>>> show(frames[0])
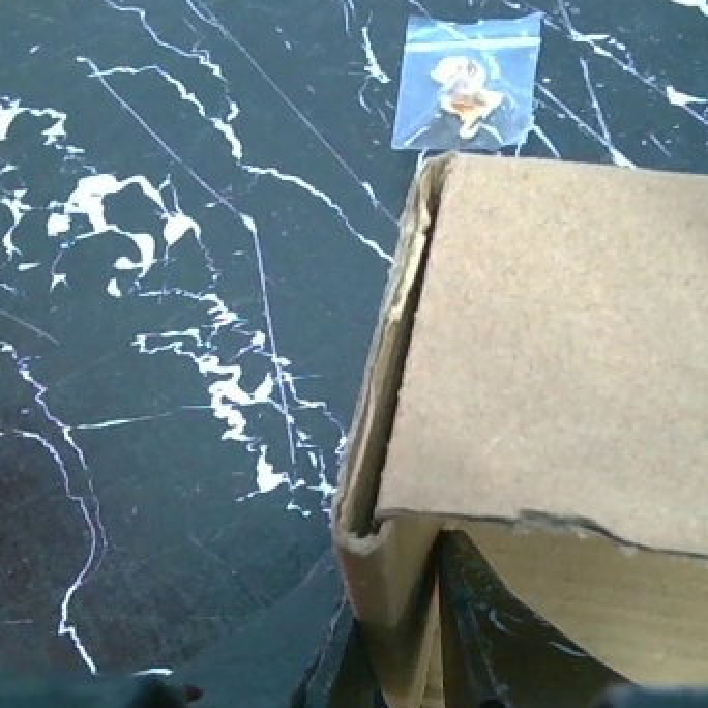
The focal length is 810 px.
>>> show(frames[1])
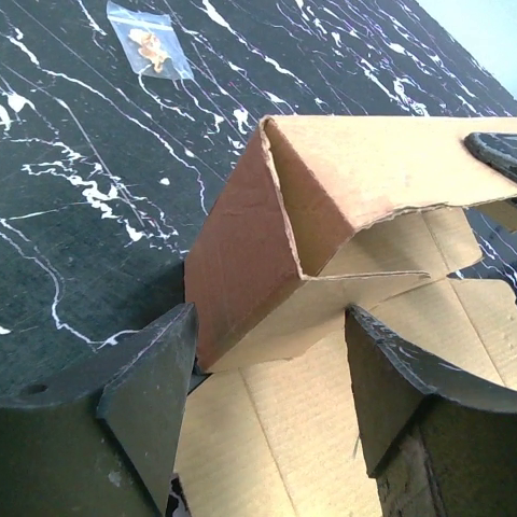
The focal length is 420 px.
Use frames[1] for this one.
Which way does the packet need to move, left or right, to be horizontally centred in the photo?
right
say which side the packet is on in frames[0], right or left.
right
